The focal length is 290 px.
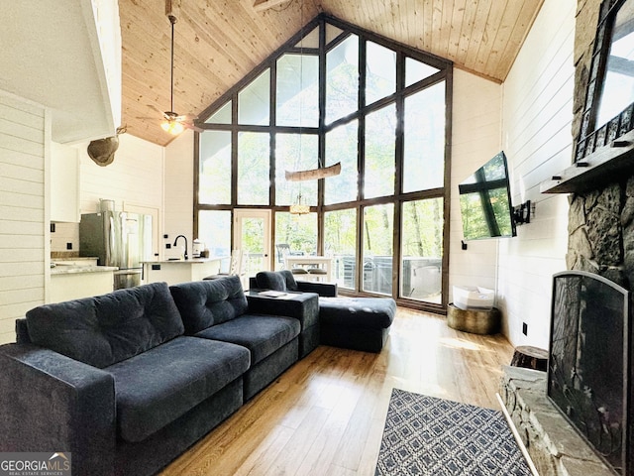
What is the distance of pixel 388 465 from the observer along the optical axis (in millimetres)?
1605

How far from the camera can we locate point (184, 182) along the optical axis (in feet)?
22.9

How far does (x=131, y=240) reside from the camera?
5137mm

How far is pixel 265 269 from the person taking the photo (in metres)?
6.98

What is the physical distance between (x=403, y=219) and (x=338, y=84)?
11.7 feet

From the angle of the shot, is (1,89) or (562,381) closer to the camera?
(562,381)

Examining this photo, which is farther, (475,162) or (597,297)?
(475,162)

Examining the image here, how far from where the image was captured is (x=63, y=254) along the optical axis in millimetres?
4797

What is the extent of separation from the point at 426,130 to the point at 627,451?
4953 millimetres

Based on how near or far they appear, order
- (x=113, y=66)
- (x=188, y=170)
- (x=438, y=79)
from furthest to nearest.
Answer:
(x=188, y=170) → (x=438, y=79) → (x=113, y=66)

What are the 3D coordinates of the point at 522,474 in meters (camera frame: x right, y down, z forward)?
(1.10, 1.27, 1.55)

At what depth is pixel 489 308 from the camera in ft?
13.1

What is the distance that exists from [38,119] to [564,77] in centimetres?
484

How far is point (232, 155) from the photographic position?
7.04 m

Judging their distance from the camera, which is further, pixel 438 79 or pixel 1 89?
pixel 438 79

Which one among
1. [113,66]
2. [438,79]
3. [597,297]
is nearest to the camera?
[597,297]

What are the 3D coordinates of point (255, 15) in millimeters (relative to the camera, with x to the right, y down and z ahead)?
(-1170, -4203, 5453)

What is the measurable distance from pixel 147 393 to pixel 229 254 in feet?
18.9

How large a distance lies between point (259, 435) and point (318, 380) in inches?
32.2

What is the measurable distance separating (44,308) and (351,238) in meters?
5.30

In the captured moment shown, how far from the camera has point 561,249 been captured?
7.75 feet

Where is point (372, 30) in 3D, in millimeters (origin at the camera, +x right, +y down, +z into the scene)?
(1092, -4049, 5629)

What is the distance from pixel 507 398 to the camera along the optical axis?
1995mm
